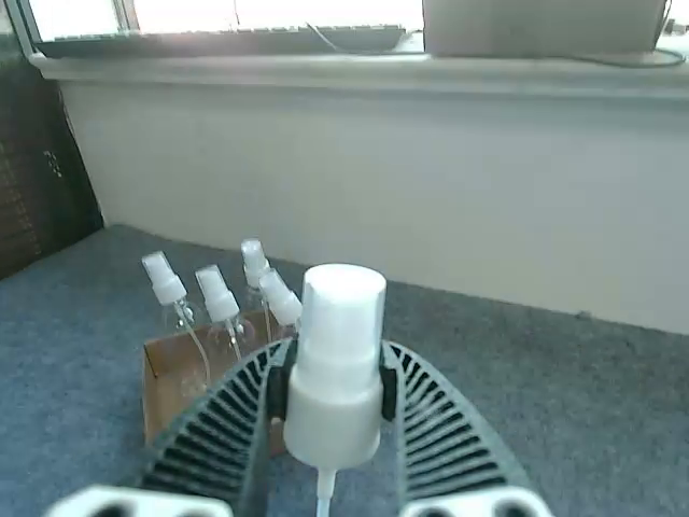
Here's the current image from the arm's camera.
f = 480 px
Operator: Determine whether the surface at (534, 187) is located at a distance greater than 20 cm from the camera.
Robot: yes
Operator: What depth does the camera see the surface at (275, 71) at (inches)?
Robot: 19 in
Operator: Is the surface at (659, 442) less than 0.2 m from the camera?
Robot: no
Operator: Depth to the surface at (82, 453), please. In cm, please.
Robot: 41 cm
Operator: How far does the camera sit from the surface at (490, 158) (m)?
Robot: 0.46 m
